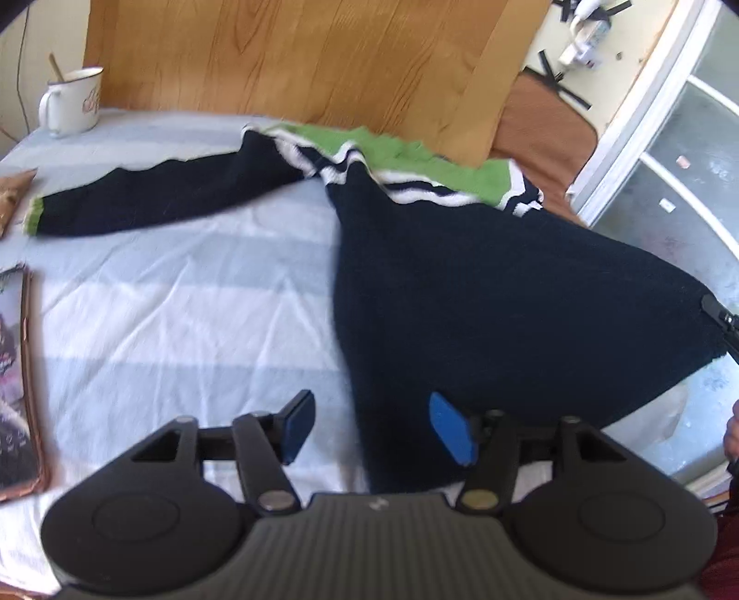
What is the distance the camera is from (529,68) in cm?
52.0

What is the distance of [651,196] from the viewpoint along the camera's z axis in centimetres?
60.3

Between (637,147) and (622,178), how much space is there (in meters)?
0.100

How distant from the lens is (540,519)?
0.051m

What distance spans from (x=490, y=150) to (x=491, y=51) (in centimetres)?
22.6

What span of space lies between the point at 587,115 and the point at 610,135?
0.337 feet

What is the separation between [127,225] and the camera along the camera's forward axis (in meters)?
0.215

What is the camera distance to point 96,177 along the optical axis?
0.240m

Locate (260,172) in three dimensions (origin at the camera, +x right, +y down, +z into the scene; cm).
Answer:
(-11.2, -14.0, 29.8)

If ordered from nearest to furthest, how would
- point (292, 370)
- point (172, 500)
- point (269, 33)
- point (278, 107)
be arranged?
point (172, 500)
point (292, 370)
point (269, 33)
point (278, 107)

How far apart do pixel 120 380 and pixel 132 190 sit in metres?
0.188

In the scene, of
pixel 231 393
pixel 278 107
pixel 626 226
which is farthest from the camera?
pixel 626 226

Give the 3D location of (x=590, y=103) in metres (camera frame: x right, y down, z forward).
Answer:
(0.529, -0.528, 0.604)

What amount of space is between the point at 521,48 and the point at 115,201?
711 mm

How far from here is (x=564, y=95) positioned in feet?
1.900

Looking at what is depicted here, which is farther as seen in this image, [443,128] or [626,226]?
[626,226]

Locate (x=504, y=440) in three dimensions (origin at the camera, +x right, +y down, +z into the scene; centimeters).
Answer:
(3.4, 3.2, 8.2)

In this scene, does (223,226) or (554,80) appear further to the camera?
(554,80)

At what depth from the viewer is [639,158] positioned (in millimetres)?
611

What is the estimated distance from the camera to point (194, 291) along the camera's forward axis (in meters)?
0.207

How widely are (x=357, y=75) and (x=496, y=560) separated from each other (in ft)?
2.078

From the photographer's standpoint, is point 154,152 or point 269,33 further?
point 269,33

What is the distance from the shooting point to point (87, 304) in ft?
0.540
